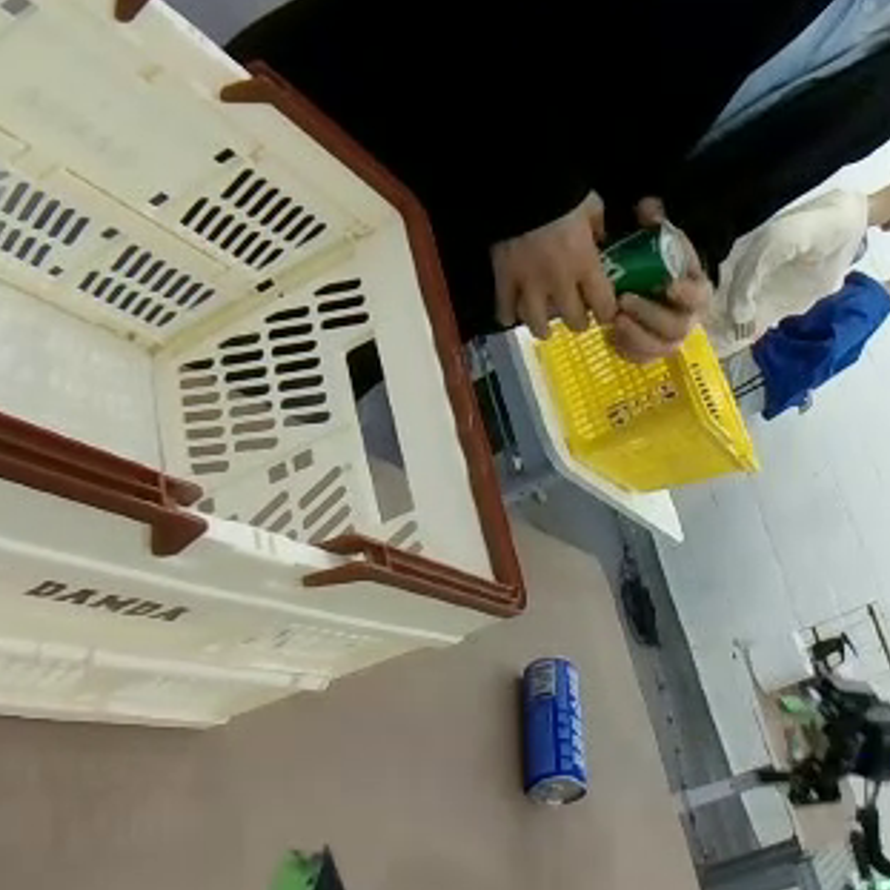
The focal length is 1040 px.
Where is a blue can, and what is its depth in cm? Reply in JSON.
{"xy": [553, 685], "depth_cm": 93.6}
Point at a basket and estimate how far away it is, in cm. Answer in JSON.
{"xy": [27, 284], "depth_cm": 51.7}
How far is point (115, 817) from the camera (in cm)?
46.0
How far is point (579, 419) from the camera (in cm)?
140.5
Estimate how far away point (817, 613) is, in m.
4.531
